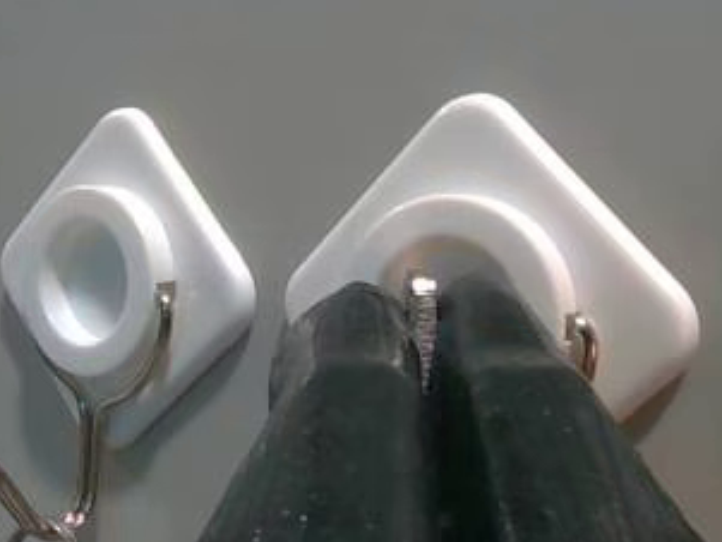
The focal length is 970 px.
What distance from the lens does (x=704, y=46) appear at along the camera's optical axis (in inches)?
3.98

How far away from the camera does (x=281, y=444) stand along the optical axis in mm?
71

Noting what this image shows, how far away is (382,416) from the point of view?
0.074 metres

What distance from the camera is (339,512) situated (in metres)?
0.064

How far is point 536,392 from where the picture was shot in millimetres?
80

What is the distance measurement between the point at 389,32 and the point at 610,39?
28mm

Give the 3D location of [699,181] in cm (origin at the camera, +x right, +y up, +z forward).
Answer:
(3.4, 0.9, 10.0)

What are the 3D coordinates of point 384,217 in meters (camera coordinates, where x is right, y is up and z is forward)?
(0.003, 0.006, 0.114)

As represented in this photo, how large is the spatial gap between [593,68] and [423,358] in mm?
38

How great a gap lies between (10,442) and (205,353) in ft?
0.158

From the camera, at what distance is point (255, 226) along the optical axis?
0.427 feet

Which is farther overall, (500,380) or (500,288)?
(500,288)

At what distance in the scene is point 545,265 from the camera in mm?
104

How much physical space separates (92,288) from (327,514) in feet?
0.282

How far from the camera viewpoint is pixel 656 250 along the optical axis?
10.2 centimetres

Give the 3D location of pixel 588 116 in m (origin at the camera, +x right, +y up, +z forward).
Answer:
(0.025, 0.017, 0.107)

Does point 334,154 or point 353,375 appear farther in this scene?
point 334,154

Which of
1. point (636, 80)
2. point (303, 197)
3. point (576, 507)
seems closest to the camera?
point (576, 507)

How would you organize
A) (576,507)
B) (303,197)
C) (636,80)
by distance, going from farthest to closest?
1. (303,197)
2. (636,80)
3. (576,507)

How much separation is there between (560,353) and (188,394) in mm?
63

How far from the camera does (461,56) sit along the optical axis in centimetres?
11.5

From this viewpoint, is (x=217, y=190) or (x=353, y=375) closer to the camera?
(x=353, y=375)
